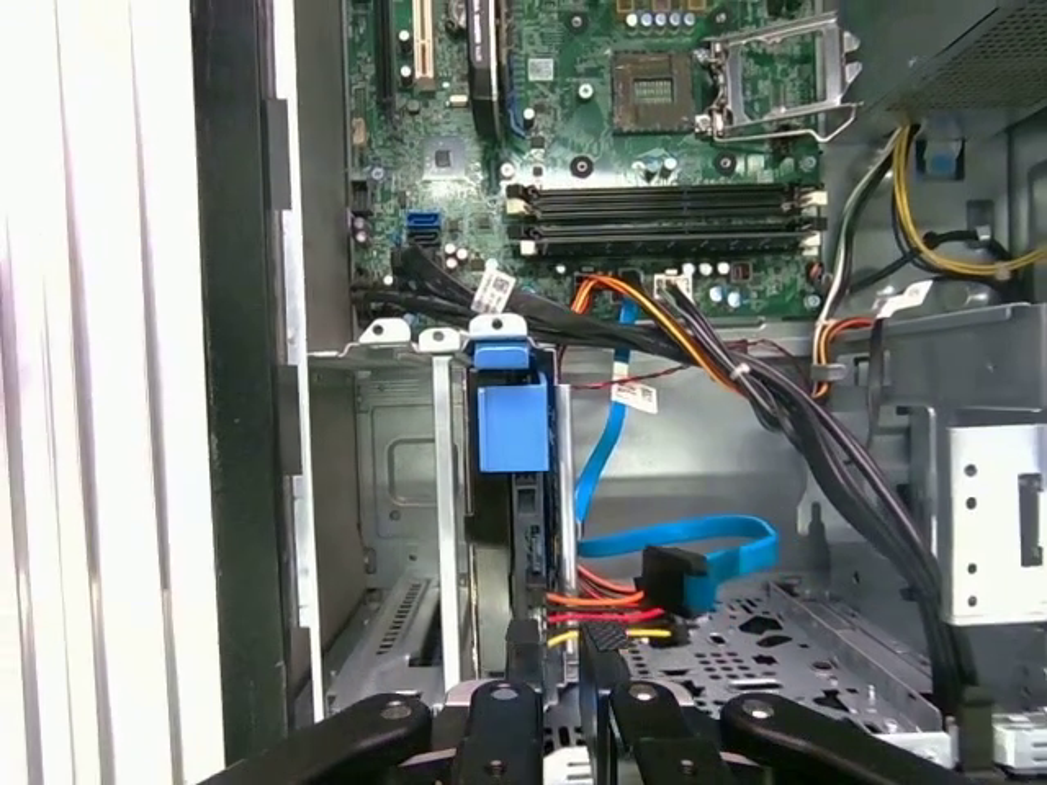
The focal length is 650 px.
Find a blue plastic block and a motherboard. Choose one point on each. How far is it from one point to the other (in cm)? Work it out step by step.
Blue plastic block: at (514, 412), depth: about 19.8 cm
Motherboard: at (529, 139), depth: about 33.7 cm
Offset in the image plane: about 14.0 cm
Depth offset = 33.7 - 19.8 = 13.9 cm
Total distance = sqrt(offset in the image plane^2 + depth offset^2) = sqrt(14.0^2 + 13.9^2) = 19.7 cm
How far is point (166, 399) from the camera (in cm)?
35.8
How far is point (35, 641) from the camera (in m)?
0.359
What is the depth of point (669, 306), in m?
0.305
